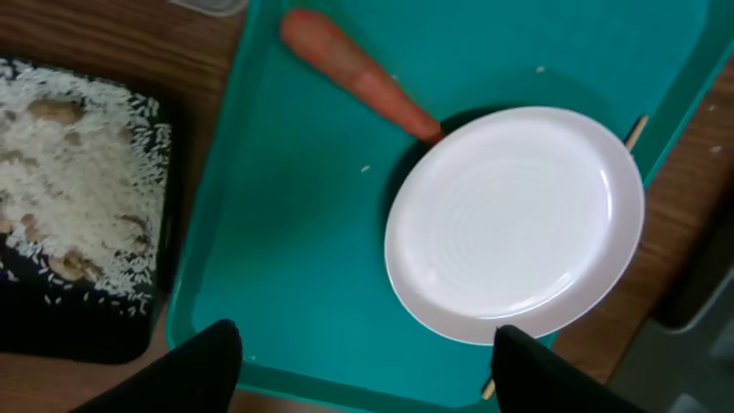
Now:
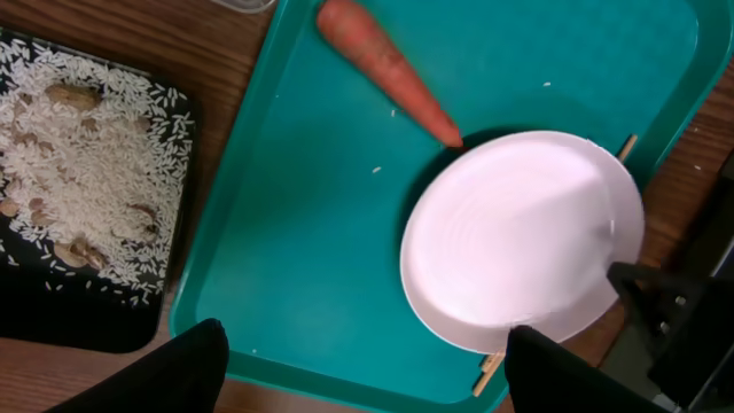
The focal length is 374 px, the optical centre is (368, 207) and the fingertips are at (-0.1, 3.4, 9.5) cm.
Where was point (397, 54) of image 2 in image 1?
[365, 59]
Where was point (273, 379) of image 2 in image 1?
[275, 386]
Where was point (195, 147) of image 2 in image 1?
[180, 155]
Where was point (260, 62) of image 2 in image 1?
[234, 76]
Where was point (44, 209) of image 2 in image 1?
[35, 224]
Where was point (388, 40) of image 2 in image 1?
[355, 48]
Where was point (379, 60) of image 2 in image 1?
[345, 69]
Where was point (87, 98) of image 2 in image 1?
[69, 112]
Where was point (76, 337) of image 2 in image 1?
[73, 350]
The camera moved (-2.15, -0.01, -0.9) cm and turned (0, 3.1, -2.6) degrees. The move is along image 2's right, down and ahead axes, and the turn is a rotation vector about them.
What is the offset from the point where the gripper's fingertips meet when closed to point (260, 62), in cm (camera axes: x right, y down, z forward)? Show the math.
Same point in image 1: (234, 76)
Lens distortion: small
Without the rotation = (234, 76) rotated by (0, -3.1, 2.6) degrees = (217, 67)
Parallax in x = 217 - 260 = -43 px
Pixels from centre = 217 - 368 = -151 px
Depth = (focal length * move right - pixels from centre * move ahead) / parallax = (374 * (-2.15) - (-151) * (-0.9)) / (-43) = (-804.1 - 135.9) / (-43) = -940 / (-43) = 21.9 cm
Right of the camera = (x - centre x) * depth / focal length = (260 - 368) * 21.9 / 374 = -6.3 cm
Down from the camera = (y - centre y) * depth / focal length = (62 - 207) * 21.9 / 374 = -8.5 cm
Offset = (right, down, depth) - fingertips = (-6.3, -8.5, 21.9) - (-0.1, 3.4, 9.5) = (-6.2, -11.9, 12.4) cm
If I closed now, would that point be between the fingertips? no
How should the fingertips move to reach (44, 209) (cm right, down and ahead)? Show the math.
Same point in image 1: (35, 224)
Lens distortion: small
Without the rotation = (35, 224) rotated by (0, -3.1, 2.6) degrees = (-4, 208)
Parallax in x = -4 - 44 = -48 px
Pixels from centre = -4 - 368 = -372 px
Depth = (focal length * move right - pixels from centre * move ahead) / parallax = (374 * (-2.15) - (-372) * (-0.9)) / (-48) = (-804.1 - 334.8) / (-48) = -1138.9 / (-48) = 23.7 cm
Right of the camera: about -20.8 cm
Down from the camera: about 0.1 cm
Offset = (right, down, depth) - fingertips = (-20.8, 0.1, 23.7) - (-0.1, 3.4, 9.5) = (-20.7, -3.3, 14.2) cm
If I closed now, would that point be between the fingertips? no
